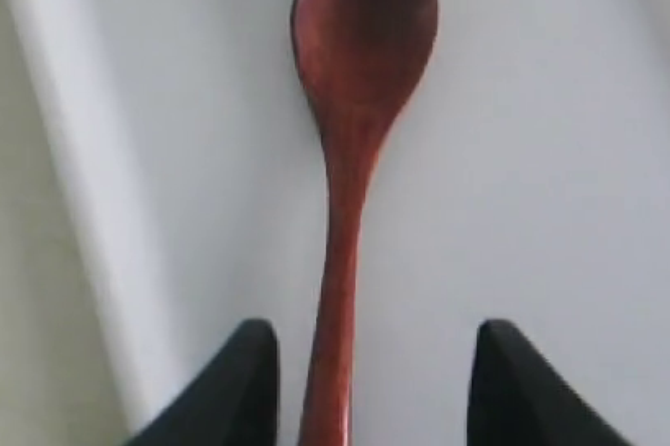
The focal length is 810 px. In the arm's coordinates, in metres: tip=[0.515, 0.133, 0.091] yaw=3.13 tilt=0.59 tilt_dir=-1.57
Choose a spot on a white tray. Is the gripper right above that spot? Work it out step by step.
White tray: pixel (602, 179)
Where the gripper would land: (375, 367)
Error right in the picture ≈ 0.063 m
Error up in the picture ≈ 0.054 m
Picture right, in the arm's axes = (cos(yaw), sin(yaw)) = (cos(3.13), sin(3.13)) = (-1.000, 0.012)
Picture up, in the arm's axes = (-sin(yaw), cos(yaw)) = (-0.012, -1.000)
Move = error right · picture right + error up · picture up = 0.063 · (-1.000, 0.012) + 0.054 · (-0.012, -1.000) = (-0.064, -0.053) m
New position = tip + move = (0.515, 0.133) + (-0.064, -0.053) = (0.451, 0.080) m
Distance to move = √((-0.064)² + (-0.053)²) = 0.083 m
Lined up (within 0.02 m)? 0.083 ≥ 0.02, so no
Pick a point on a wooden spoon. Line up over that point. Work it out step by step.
Wooden spoon: pixel (364, 20)
Where the gripper would land: (375, 367)
Error right in the picture ≈ -0.006 m
Error up in the picture ≈ 0.093 m
Picture right, in the arm's axes = (cos(yaw), sin(yaw)) = (cos(3.13), sin(3.13)) = (-1.000, 0.012)
Picture up, in the arm's axes = (-sin(yaw), cos(yaw)) = (-0.012, -1.000)
Move = error right · picture right + error up · picture up = -0.006 · (-1.000, 0.012) + 0.093 · (-0.012, -1.000) = (0.005, -0.093) m
New position = tip + move = (0.515, 0.133) + (0.005, -0.093) = (0.520, 0.040) m
Distance to move = √(0.005² + (-0.093)²) = 0.093 m
Lined up to begin with (within 0.02 m)? 0.093 ≥ 0.02, so no
